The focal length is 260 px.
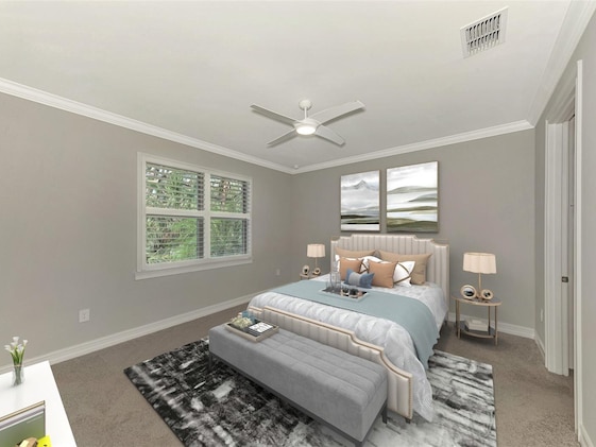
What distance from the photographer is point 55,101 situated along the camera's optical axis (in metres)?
2.54

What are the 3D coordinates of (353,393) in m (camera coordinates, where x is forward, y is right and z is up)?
(1.50, 0.32, -1.00)

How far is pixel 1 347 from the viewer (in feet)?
7.47

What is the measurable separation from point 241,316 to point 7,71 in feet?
9.35

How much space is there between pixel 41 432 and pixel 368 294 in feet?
8.11

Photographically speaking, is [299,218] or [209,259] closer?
[209,259]

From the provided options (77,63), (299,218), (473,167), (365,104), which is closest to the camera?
(77,63)

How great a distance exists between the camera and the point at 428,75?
2.17 meters

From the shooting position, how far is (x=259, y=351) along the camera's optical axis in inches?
77.5

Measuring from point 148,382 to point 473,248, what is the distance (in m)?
4.00

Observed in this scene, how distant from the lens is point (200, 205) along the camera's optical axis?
3.92 meters

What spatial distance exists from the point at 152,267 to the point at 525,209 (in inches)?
185

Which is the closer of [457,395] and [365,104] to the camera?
[457,395]

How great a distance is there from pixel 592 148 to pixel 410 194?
2.42 meters

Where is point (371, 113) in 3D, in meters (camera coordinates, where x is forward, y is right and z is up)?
(2.86, 0.82, 1.23)

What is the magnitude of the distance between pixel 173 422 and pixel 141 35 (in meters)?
2.66

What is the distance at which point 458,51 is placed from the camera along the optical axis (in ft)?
6.15

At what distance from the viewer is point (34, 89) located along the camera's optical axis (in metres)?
2.39

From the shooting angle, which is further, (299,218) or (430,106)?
(299,218)

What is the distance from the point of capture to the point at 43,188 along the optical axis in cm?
250

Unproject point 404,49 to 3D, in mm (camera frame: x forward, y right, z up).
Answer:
(1852, 770, 1262)

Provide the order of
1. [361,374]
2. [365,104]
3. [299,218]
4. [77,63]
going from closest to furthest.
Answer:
1. [361,374]
2. [77,63]
3. [365,104]
4. [299,218]

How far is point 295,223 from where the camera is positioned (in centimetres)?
539
